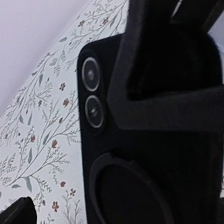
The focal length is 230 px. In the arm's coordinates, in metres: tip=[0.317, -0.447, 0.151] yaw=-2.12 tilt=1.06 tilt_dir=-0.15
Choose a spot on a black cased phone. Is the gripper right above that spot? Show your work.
Black cased phone: at (150, 172)
Spot straight below the gripper: (122, 211)
Error right in the image ~ 0.020 m
Error up in the image ~ 0.015 m
Image right, in the arm's axes = (cos(yaw), sin(yaw)) = (cos(-2.12), sin(-2.12)) = (-0.522, -0.853)
Image up, in the arm's axes = (-sin(yaw), cos(yaw)) = (0.853, -0.522)
Move = error right * image right + error up * image up = 0.020 * (-0.522, -0.853) + 0.015 * (0.853, -0.522) = (0.002, -0.025) m
Goal = tip + move = (0.317, -0.447) + (0.002, -0.025) = (0.319, -0.472) m
Distance to move = sqrt(0.002**2 + (-0.025)**2) = 0.025 m
Lined up (within 0.02 m)? 0.025 >= 0.02, so no
